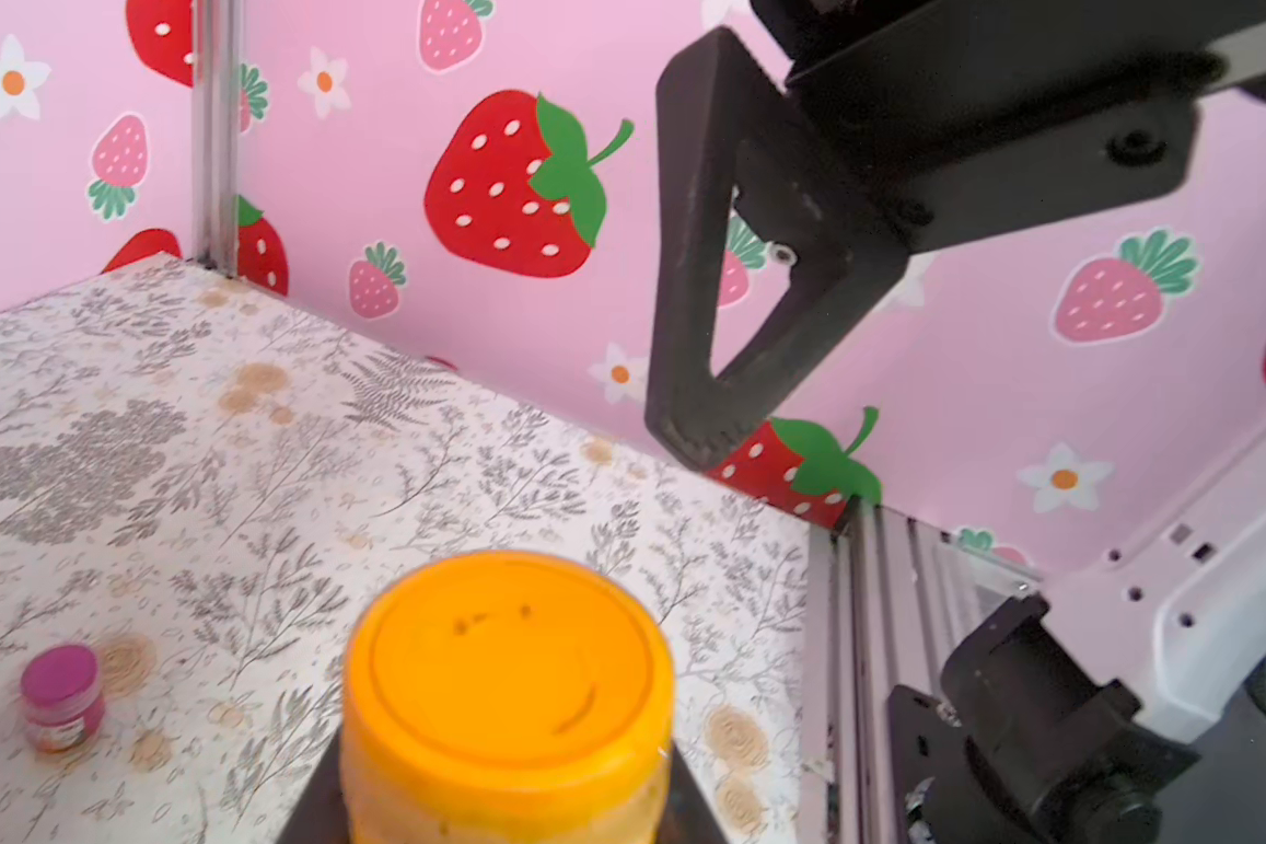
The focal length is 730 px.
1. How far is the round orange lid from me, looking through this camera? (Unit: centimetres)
~7.0 cm
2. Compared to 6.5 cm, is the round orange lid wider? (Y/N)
N
